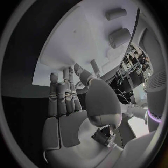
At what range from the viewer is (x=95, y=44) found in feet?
0.34

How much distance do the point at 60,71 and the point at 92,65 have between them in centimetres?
10.5

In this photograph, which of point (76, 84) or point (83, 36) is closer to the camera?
point (83, 36)

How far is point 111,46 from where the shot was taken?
10.2cm

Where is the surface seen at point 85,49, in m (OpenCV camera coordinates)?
(0.007, -0.068, 0.105)

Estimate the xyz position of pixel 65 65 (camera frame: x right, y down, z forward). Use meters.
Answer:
(-0.046, -0.038, 0.117)

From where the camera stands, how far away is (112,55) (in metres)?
0.17

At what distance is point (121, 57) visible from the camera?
20.9 cm

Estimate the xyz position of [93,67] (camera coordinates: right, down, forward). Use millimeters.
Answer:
(32, -40, 137)

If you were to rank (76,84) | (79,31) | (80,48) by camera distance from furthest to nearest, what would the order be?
(76,84) > (80,48) > (79,31)

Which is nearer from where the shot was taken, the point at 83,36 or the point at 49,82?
the point at 83,36

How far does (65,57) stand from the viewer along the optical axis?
98 mm

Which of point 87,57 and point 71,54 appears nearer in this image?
point 71,54

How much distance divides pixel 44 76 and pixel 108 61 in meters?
0.28

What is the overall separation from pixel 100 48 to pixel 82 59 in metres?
0.06

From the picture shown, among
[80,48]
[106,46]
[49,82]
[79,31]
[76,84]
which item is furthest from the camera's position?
[76,84]

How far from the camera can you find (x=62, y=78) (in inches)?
6.85

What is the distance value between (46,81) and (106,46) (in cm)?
23.1

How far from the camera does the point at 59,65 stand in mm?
107

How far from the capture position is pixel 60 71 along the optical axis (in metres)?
0.14

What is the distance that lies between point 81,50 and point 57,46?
0.184 ft

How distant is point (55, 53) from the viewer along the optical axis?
7.8 cm

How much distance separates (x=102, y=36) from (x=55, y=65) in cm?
13.0
